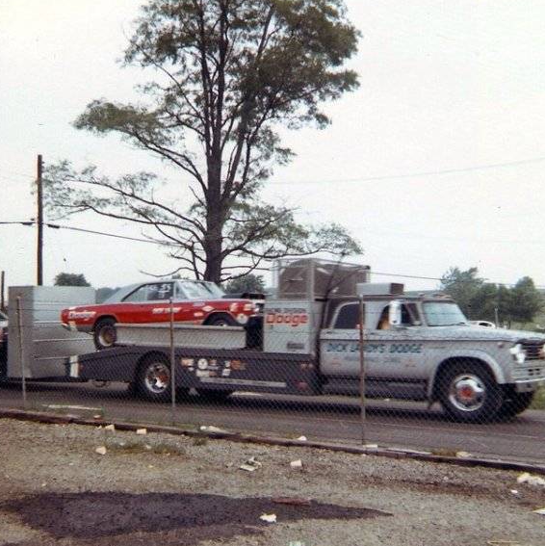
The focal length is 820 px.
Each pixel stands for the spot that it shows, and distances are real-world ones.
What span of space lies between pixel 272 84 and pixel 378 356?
16.2 meters

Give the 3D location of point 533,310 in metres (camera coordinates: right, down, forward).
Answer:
(4.25, 0.61, 13.29)

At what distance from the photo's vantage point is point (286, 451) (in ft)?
30.5

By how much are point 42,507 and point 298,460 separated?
292 centimetres

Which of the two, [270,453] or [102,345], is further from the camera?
[102,345]

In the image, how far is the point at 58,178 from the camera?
93.7 feet

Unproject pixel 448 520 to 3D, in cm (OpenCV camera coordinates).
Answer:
(142, 200, 657)

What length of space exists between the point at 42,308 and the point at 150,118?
41.1 ft

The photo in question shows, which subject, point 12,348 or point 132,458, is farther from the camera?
point 12,348

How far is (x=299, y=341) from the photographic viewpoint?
1371 centimetres

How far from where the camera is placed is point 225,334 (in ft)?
47.3

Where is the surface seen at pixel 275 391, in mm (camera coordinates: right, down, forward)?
(57, 1996, 13728)

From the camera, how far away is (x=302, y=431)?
36.5 ft

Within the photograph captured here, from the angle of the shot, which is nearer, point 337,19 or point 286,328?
point 286,328

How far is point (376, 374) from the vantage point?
42.9 feet

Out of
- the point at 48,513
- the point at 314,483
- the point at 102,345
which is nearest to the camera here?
the point at 48,513

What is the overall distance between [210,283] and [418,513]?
10.7 metres

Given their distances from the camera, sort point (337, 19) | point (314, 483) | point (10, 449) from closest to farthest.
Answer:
1. point (314, 483)
2. point (10, 449)
3. point (337, 19)

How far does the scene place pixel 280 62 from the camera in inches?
1059

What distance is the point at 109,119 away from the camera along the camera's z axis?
27390 millimetres

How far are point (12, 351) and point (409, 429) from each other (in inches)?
373

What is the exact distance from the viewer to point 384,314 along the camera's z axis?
13236 millimetres

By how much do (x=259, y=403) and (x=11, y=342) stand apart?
586 cm
